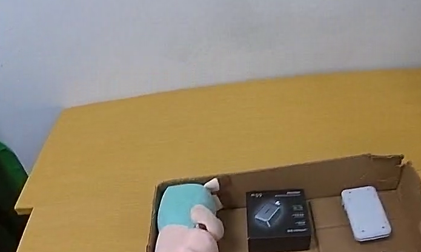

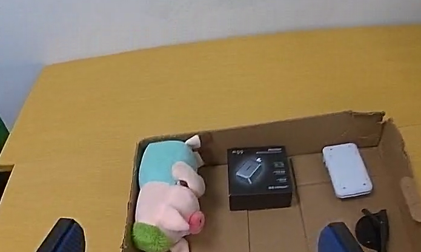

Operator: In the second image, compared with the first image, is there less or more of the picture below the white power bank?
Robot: more
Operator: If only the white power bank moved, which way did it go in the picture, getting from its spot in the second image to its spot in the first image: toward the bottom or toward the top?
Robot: toward the bottom
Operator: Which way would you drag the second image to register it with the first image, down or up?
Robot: down
